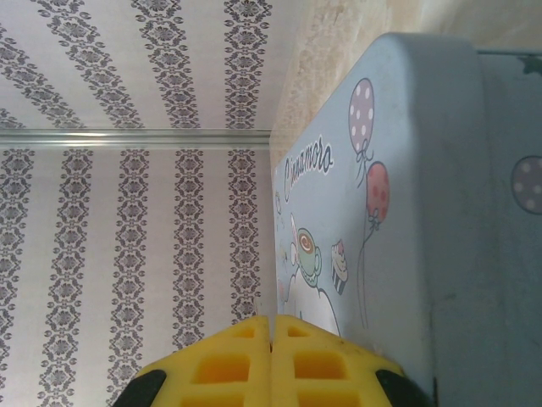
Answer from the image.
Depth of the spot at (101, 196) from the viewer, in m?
Approx. 0.803 meters
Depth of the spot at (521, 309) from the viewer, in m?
Approx. 0.063 meters
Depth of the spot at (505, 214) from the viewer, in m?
Approx. 0.063 meters
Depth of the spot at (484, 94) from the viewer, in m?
Approx. 0.063 meters
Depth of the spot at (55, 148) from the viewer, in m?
Approx. 0.816 meters
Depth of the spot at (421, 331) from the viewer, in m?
Approx. 0.060 meters
